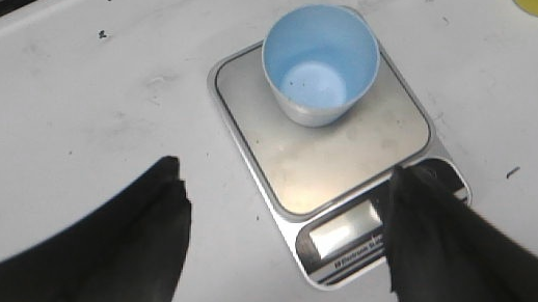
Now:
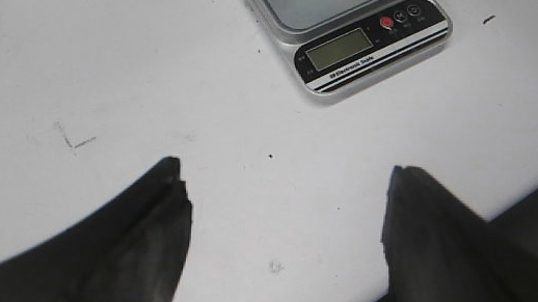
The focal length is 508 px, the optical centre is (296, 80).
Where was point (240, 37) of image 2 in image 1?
[237, 202]
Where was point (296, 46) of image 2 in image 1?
[298, 226]
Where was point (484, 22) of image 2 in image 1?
[507, 176]
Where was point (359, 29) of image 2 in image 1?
[368, 202]
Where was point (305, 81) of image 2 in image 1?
[307, 271]
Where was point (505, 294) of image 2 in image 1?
on the gripper
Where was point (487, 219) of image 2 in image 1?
out of view
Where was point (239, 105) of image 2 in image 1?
[236, 291]
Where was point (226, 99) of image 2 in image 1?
[222, 284]
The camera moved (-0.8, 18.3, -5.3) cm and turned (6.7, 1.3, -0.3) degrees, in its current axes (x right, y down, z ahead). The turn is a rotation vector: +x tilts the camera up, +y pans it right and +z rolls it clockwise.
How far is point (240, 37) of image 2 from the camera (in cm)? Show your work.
Match in image 1: (237, 202)
Lens distortion: small
Without the rotation = (237, 202) rotated by (-6.7, -1.3, 0.3) degrees = (222, 267)
Parallax in y = 267 - 37 = 230 px
Pixels from centre = 267 - 80 = 187 px
Depth = (focal length * move down - pixels from centre * move ahead) / parallax = (508 * 18.3 - 187 * (-5.3)) / 230 = (9296.4 - (-991.1)) / 230 = 10287.5 / 230 = 44.7 cm
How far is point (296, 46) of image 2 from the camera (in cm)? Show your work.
Match in image 1: (298, 226)
Lens distortion: small
Without the rotation = (298, 226) rotated by (-6.7, -1.3, 0.3) degrees = (285, 293)
Parallax in y = 293 - 46 = 247 px
Pixels from centre = 293 - 80 = 213 px
Depth = (focal length * move down - pixels from centre * move ahead) / parallax = (508 * 18.3 - 213 * (-5.3)) / 247 = (9296.4 - (-1128.9)) / 247 = 10425.3 / 247 = 42.2 cm
